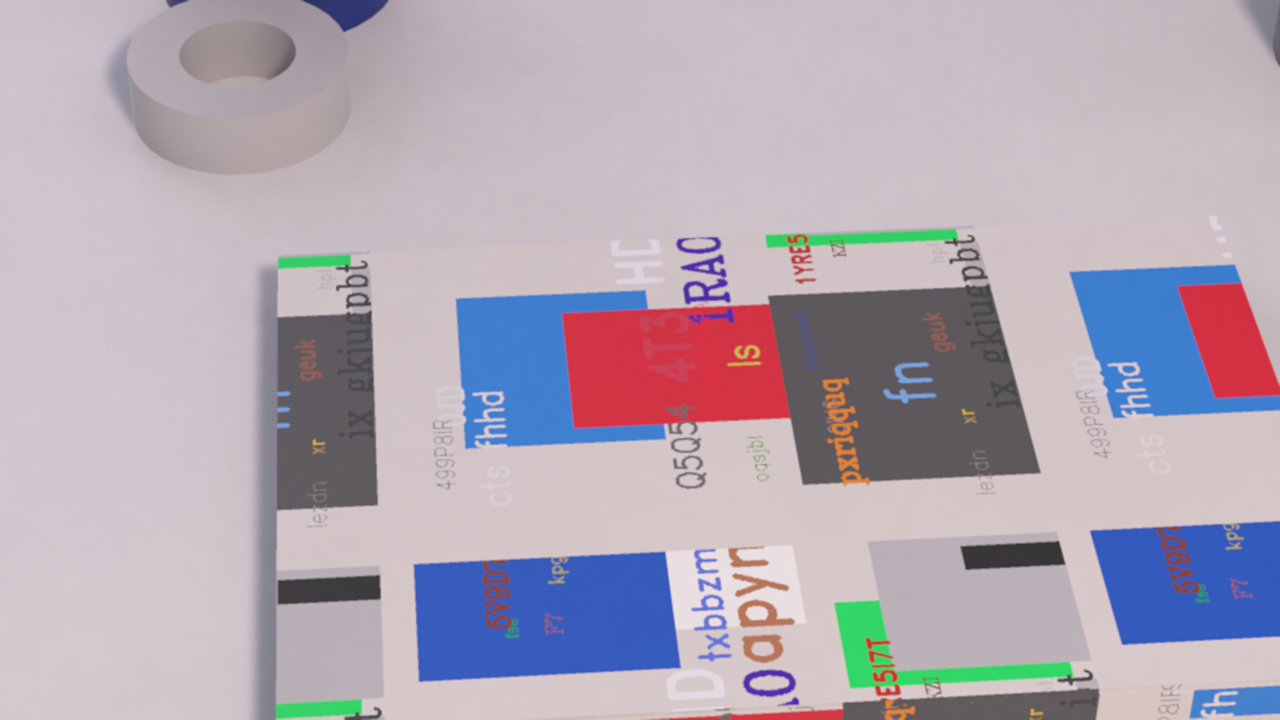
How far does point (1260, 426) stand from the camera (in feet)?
2.477

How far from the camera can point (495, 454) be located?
0.744 meters

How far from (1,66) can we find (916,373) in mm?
290

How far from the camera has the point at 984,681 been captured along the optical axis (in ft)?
2.261

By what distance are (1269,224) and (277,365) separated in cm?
27.0

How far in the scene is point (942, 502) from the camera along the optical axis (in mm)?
733

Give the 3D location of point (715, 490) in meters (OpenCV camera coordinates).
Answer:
(0.018, 0.031, 0.735)

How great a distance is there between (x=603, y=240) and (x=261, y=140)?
9.7 cm

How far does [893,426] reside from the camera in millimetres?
753

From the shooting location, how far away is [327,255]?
31.52 inches

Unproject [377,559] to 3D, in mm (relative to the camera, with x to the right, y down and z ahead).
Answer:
(-60, 45, 716)

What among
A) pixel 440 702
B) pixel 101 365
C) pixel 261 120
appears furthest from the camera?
pixel 261 120

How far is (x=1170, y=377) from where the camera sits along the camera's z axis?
2.521ft

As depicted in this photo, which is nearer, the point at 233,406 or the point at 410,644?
the point at 410,644

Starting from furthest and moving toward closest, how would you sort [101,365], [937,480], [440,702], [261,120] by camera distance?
1. [261,120]
2. [101,365]
3. [937,480]
4. [440,702]

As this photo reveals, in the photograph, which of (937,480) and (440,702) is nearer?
(440,702)

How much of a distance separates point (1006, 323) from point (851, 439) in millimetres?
60

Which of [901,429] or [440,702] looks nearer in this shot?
[440,702]

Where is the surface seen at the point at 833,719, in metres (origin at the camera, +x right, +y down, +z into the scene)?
(0.042, 0.078, 0.686)

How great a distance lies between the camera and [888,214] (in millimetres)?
843

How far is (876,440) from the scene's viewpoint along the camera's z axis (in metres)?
0.749

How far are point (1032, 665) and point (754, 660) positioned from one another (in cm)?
6.1

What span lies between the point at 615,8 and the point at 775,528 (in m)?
0.240
